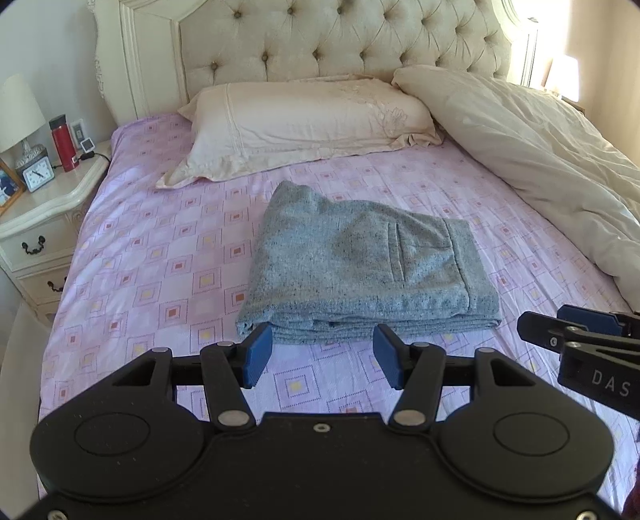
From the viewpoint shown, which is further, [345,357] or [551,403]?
[345,357]

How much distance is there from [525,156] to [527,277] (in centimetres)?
32.9

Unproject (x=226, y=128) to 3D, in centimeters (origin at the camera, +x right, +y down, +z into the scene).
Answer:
(-19.0, -26.8, 52.5)

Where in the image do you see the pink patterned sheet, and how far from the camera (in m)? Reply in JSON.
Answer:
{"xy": [168, 256], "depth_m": 0.327}

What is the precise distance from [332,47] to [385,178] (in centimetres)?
60.3

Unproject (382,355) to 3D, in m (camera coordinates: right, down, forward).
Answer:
(0.024, 0.037, 0.117)

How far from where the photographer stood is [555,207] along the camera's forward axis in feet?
1.446

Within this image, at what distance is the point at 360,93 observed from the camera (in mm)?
654

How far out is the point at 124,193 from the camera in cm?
47.2

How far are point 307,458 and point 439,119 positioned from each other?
2.507 ft

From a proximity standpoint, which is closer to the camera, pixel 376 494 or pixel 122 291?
pixel 376 494

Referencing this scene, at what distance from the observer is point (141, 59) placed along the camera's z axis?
2.087 feet

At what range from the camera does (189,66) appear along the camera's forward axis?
2.309 feet

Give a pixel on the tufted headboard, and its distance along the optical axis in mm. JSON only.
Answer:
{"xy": [340, 40], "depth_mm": 749}

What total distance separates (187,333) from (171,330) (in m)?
0.018

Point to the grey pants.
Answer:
[360, 264]

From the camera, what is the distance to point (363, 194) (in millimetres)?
440

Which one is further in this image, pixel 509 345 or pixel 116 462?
pixel 509 345

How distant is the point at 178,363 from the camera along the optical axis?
0.087 meters

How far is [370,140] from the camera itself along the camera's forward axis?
61.9cm
